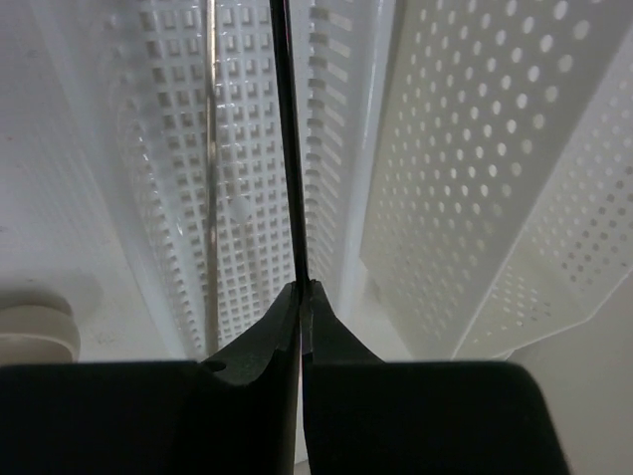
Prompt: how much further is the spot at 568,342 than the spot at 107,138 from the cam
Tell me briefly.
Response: 32.2 centimetres.

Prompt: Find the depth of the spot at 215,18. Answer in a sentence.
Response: Its depth is about 14.8 centimetres.

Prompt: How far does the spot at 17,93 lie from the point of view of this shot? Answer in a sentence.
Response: I'd say 14.2 centimetres.

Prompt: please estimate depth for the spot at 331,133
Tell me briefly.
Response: About 18.6 centimetres.

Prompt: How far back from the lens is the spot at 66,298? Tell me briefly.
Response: Approximately 20.6 centimetres.

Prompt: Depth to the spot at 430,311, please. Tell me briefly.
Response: Roughly 20.6 centimetres.

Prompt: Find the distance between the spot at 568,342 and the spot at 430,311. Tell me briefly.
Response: Roughly 38.9 centimetres in a straight line.

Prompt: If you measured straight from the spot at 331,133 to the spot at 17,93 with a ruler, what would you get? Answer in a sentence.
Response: I get 12.4 centimetres.

